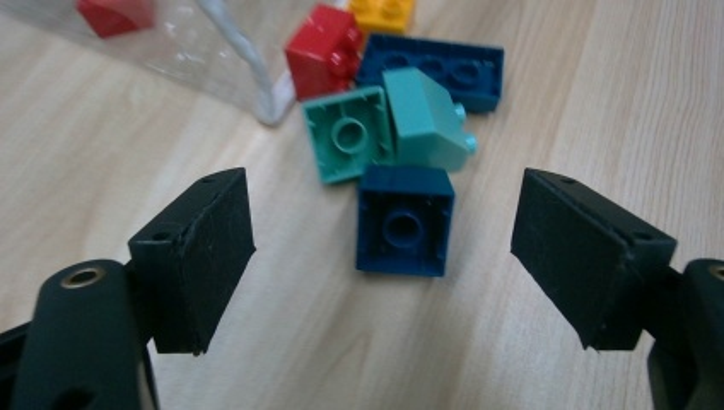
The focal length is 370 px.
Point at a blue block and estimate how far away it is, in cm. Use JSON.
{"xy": [405, 192], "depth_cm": 12.0}
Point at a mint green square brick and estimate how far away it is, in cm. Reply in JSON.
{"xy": [347, 117], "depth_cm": 14.9}
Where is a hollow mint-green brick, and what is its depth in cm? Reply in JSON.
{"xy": [436, 144], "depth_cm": 13.7}
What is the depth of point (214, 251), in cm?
8.3
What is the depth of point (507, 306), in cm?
13.4
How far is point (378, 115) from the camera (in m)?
0.15
